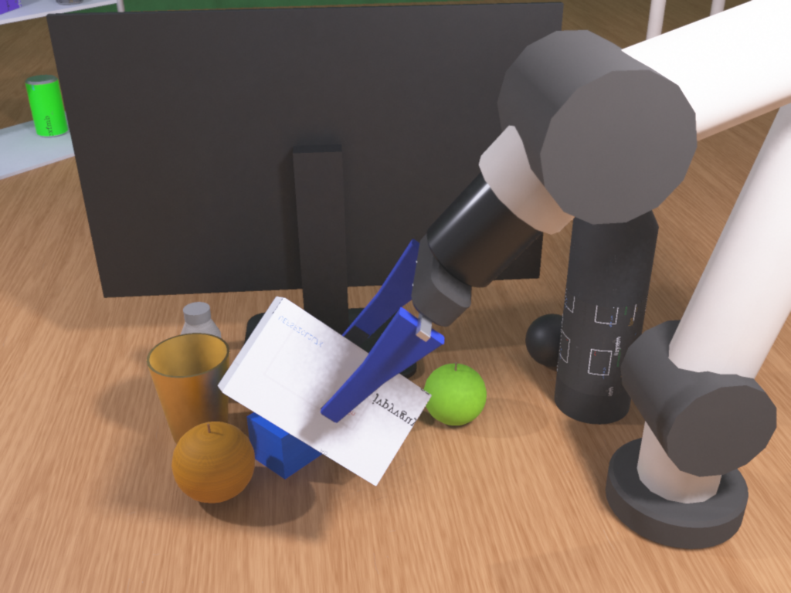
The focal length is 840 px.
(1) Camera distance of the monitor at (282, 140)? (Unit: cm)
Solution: 95.7
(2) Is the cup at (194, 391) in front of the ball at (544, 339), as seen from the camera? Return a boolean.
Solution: true
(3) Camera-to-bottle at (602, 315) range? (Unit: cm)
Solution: 89.1
